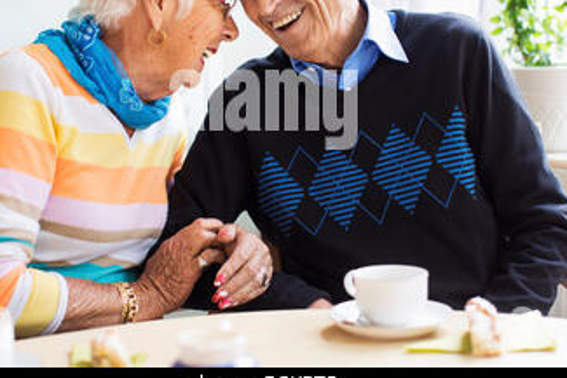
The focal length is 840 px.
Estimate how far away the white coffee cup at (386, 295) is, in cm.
99.5
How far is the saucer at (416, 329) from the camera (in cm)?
100.3
